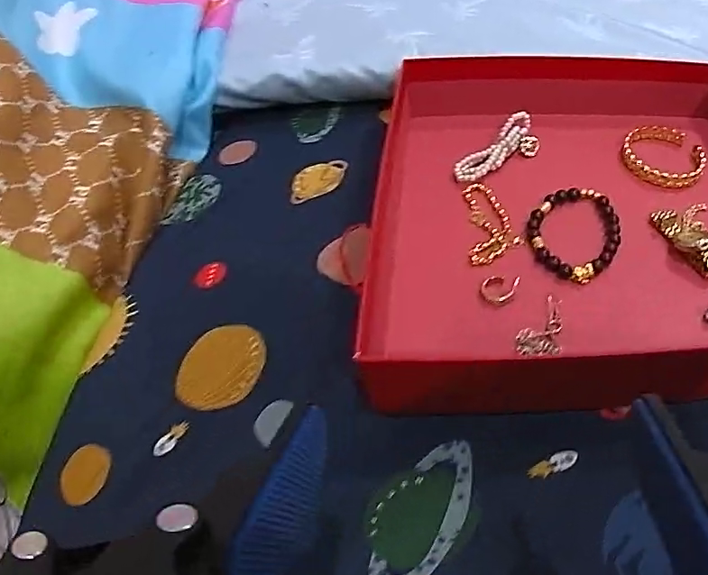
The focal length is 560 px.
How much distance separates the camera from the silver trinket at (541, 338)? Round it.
25 cm, roughly.
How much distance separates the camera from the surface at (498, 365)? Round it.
20 cm, roughly.
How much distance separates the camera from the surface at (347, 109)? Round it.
42 cm, roughly.
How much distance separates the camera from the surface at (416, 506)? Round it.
22 cm, roughly.
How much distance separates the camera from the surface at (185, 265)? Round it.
34 cm, roughly.
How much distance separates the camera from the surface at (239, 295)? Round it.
31 cm, roughly.
